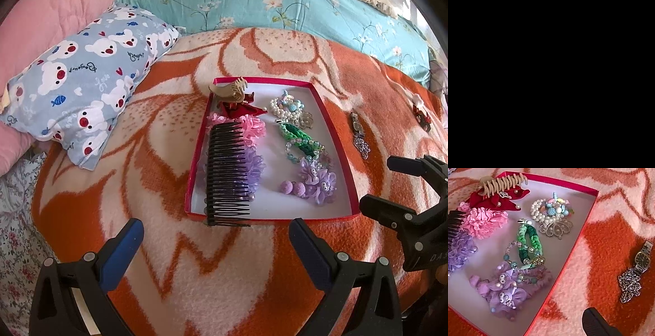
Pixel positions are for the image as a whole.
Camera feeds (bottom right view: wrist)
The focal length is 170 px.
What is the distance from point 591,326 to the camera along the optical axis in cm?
9.8

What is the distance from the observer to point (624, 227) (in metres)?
0.29

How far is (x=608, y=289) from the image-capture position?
22.0cm

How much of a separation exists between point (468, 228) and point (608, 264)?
8.28 inches

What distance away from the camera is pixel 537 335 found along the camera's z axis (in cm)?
17.2

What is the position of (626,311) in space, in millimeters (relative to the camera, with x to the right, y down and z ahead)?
(104, 75, 199)

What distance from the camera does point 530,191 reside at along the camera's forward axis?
0.33m

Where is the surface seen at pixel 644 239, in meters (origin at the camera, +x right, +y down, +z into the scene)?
(0.176, -0.023, 0.281)

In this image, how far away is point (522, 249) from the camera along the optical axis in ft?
0.72

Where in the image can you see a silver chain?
(630, 286)

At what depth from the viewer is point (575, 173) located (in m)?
0.36

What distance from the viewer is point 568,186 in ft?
1.03

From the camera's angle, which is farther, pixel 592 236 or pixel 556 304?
pixel 592 236

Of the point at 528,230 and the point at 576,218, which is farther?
the point at 576,218

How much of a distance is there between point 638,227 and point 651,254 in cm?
6.2

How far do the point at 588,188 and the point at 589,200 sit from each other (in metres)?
0.02

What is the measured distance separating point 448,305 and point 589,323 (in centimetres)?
15.2

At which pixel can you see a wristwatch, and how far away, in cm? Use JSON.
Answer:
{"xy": [642, 258], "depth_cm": 25.0}
